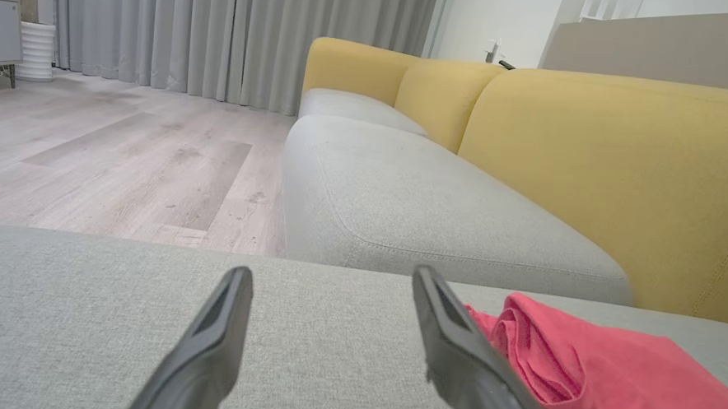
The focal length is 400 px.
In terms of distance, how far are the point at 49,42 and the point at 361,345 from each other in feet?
10.562

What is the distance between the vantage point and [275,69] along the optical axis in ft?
11.232

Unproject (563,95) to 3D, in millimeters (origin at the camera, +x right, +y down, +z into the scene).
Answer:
(526, -285, 1140)

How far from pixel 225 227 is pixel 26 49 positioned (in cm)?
227.2

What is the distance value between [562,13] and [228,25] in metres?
2.481

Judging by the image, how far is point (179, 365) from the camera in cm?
6.8

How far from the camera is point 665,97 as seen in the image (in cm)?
85.2

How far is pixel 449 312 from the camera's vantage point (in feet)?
0.299

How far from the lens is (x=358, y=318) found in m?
0.310

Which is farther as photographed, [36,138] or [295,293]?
[36,138]

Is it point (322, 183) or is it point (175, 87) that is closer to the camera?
point (322, 183)

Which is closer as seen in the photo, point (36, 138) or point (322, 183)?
point (322, 183)

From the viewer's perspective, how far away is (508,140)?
1.329 m

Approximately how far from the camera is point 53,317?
0.232 metres

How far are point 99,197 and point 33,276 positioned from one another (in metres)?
1.121

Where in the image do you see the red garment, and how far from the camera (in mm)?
(626,393), 210 mm

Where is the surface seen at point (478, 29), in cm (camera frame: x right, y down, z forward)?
(66.3, -102.5, 253.2)

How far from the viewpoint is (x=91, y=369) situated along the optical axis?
20.0cm
